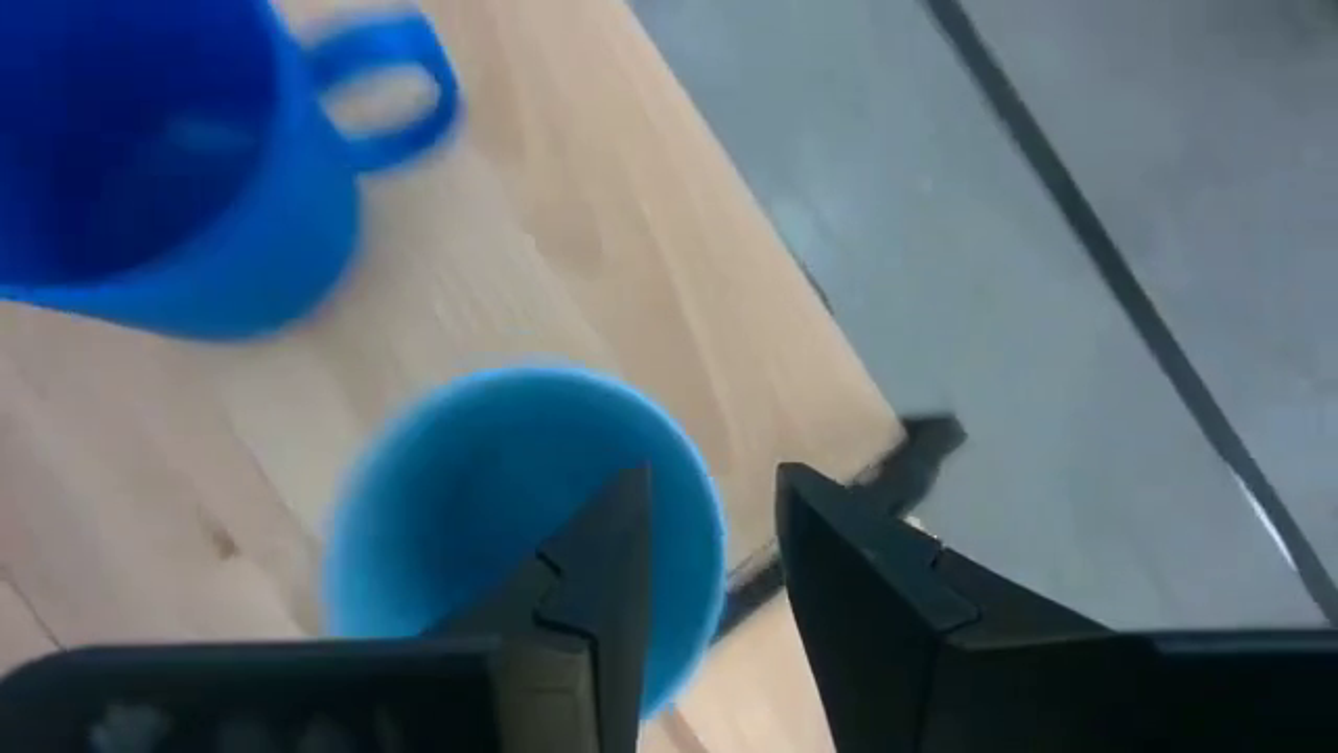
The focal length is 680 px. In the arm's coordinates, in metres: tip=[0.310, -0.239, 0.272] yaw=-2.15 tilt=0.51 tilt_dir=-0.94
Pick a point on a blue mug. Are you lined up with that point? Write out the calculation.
Blue mug: pixel (182, 166)
Where the gripper would land: (678, 481)
Gap right in the image ≈ -0.135 m
Gap up in the image ≈ 0.090 m
Image right, in the arm's axes = (cos(yaw), sin(yaw)) = (cos(-2.15), sin(-2.15)) = (-0.547, -0.837)
Image up, in the arm's axes = (-sin(yaw), cos(yaw)) = (0.837, -0.547)
Move = gap right × image right + gap up × image up = -0.135 × (-0.547, -0.837) + 0.090 × (0.837, -0.547) = (0.149, 0.064) m
Target = tip + move = (0.310, -0.239) + (0.149, 0.064) = (0.459, -0.175) m
Length of the move = √(0.149² + 0.064²) = 0.162 m
Lined up (within 0.02 m)? 0.162 ≥ 0.02, so no
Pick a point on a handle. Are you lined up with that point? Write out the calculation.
Handle: pixel (391, 40)
Where the gripper would land: (678, 481)
Gap right in the image ≈ -0.068 m
Gap up in the image ≈ 0.104 m
Image right, in the arm's axes = (cos(yaw), sin(yaw)) = (cos(-2.15), sin(-2.15)) = (-0.547, -0.837)
Image up, in the arm's axes = (-sin(yaw), cos(yaw)) = (0.837, -0.547)
Move = gap right × image right + gap up × image up = -0.068 × (-0.547, -0.837) + 0.104 × (0.837, -0.547) = (0.124, 0.000) m
Target = tip + move = (0.310, -0.239) + (0.124, 0.000) = (0.434, -0.239) m
Length of the move = √(0.124² + 0.000²) = 0.124 m
Lined up (within 0.02 m)? 0.124 ≥ 0.02, so no
